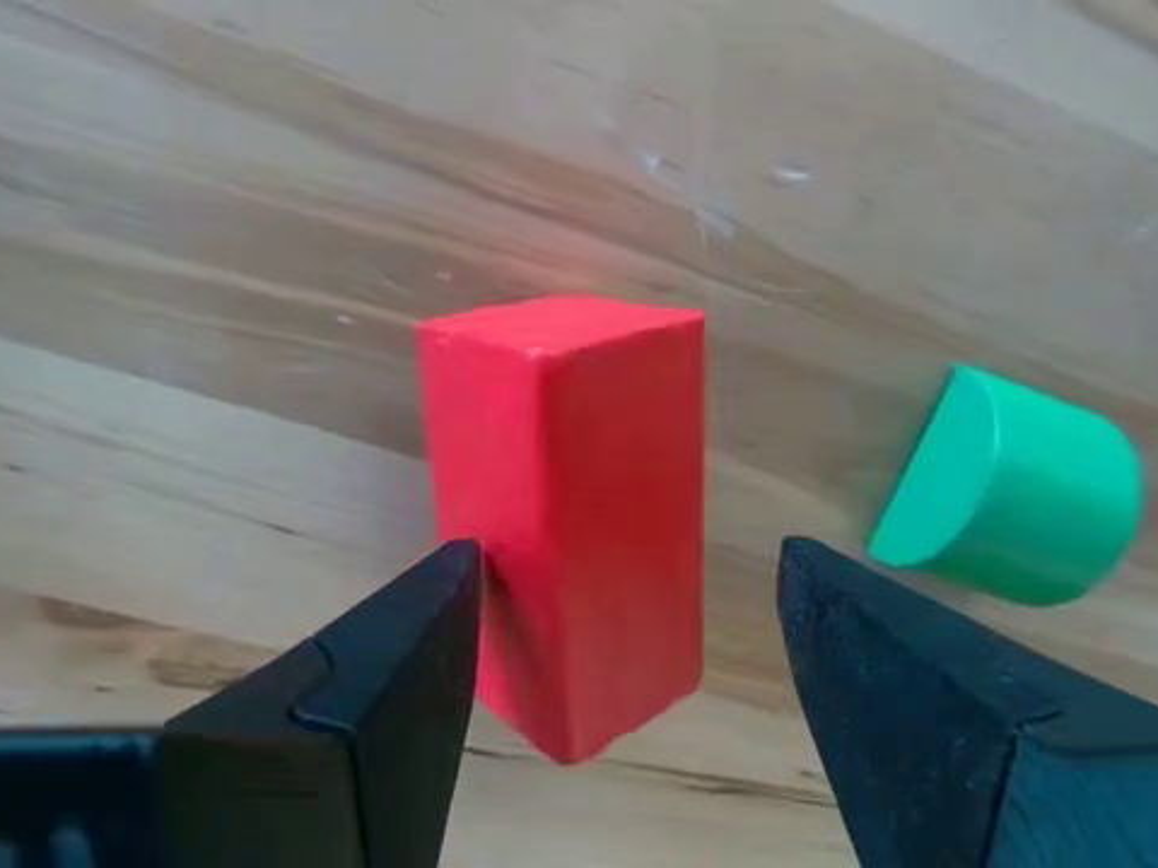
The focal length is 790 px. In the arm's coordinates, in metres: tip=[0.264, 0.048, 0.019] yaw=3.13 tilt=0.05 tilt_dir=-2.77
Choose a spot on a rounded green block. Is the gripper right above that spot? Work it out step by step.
Rounded green block: at (1014, 490)
Where the gripper would land: (642, 567)
Offset right in the picture ≈ 0.063 m
Offset up in the picture ≈ 0.003 m
Picture right, in the arm's axes = (cos(yaw), sin(yaw)) = (cos(3.13), sin(3.13)) = (-1.000, 0.012)
Picture up, in the arm's axes = (-sin(yaw), cos(yaw)) = (-0.012, -1.000)
Move = offset right × picture right + offset up × picture up = 0.063 × (-1.000, 0.012) + 0.003 × (-0.012, -1.000) = (-0.063, -0.002) m
Goal = tip + move = (0.264, 0.048) + (-0.063, -0.002) = (0.201, 0.046) m
Length of the move = √((-0.063)² + (-0.002)²) = 0.063 m
Lined up (within 0.02 m)? 0.063 ≥ 0.02, so no
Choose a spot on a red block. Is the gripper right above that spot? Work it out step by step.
Red block: at (575, 543)
Where the gripper would land: (642, 567)
Offset right in the picture ≈ -0.010 m
Offset up in the picture ≈ 0.006 m
Picture right, in the arm's axes = (cos(yaw), sin(yaw)) = (cos(3.13), sin(3.13)) = (-1.000, 0.012)
Picture up, in the arm's axes = (-sin(yaw), cos(yaw)) = (-0.012, -1.000)
Move = offset right × picture right + offset up × picture up = -0.010 × (-1.000, 0.012) + 0.006 × (-0.012, -1.000) = (0.010, -0.006) m
Goal = tip + move = (0.264, 0.048) + (0.010, -0.006) = (0.274, 0.042) m
Length of the move = √(0.010² + (-0.006)²) = 0.012 m
Lined up (within 0.02 m)? 0.012 < 0.02, so yes
